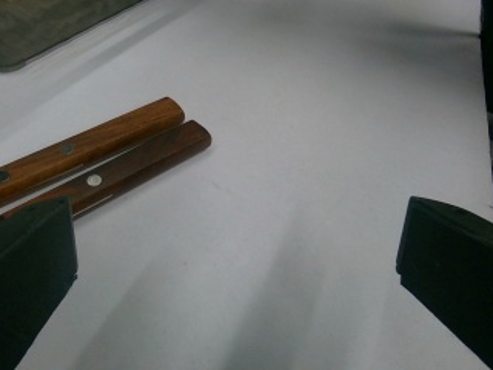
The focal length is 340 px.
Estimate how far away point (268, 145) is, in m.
0.18
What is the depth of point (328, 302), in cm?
13.3
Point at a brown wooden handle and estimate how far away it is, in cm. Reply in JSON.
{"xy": [16, 179], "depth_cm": 13.4}
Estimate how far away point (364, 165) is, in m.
0.18
